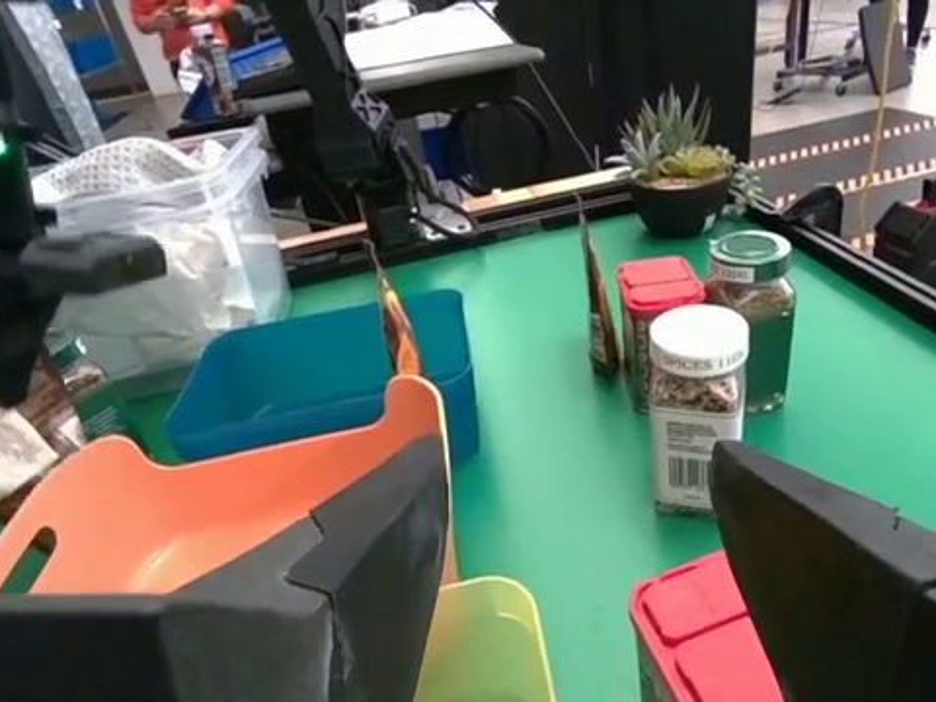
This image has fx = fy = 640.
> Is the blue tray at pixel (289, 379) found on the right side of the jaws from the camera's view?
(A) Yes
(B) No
(B)
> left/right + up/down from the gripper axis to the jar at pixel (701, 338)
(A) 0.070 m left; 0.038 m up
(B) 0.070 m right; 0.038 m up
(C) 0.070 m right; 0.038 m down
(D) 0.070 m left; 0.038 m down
(C)
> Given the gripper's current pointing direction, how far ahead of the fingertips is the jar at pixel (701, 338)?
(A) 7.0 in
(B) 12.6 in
(A)
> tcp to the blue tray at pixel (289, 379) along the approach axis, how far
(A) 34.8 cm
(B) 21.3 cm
(A)
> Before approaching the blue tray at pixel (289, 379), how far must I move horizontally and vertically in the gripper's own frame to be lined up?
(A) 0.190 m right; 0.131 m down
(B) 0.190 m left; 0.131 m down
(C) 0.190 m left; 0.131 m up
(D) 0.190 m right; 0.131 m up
(B)
